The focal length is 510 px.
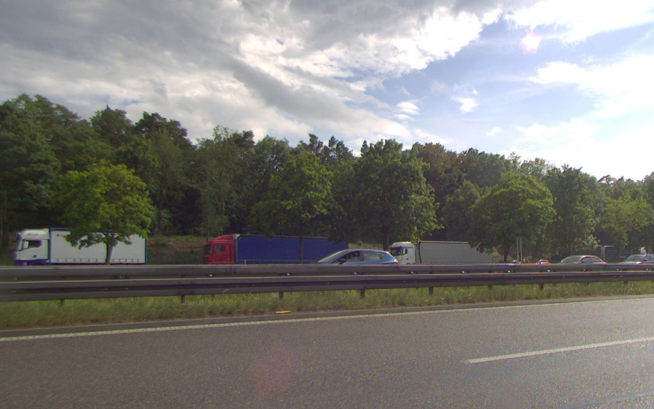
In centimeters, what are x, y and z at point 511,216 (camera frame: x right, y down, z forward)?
(1862, 111, 4963)

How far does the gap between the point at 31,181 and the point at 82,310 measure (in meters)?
52.0

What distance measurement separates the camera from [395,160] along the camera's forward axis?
41.4 m

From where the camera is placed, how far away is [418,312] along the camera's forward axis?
32.2 feet

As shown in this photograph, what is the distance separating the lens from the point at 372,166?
139 ft

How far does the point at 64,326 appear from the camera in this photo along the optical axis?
29.0 ft

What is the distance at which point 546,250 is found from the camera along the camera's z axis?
64.7 meters

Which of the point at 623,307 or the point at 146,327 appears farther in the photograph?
the point at 623,307

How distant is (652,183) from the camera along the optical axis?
2702 inches

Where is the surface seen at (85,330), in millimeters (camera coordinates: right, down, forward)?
(-4013, 2044, 8936)

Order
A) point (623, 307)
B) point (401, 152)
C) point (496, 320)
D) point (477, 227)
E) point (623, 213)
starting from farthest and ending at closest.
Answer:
1. point (623, 213)
2. point (477, 227)
3. point (401, 152)
4. point (623, 307)
5. point (496, 320)

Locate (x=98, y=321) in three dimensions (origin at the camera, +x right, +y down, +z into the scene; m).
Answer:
(-3.84, 1.94, 9.03)

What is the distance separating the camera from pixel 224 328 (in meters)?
8.17

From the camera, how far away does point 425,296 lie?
11756mm

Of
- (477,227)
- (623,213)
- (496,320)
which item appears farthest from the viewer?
(623,213)

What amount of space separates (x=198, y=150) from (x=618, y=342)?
64.0 meters

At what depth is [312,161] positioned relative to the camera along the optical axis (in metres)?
40.9

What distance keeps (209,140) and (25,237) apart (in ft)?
92.7

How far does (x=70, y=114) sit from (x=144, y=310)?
80538 millimetres

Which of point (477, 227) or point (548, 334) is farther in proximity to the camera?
point (477, 227)

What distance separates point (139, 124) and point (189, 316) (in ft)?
259

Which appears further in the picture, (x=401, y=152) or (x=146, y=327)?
(x=401, y=152)

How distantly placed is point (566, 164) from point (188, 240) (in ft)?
159
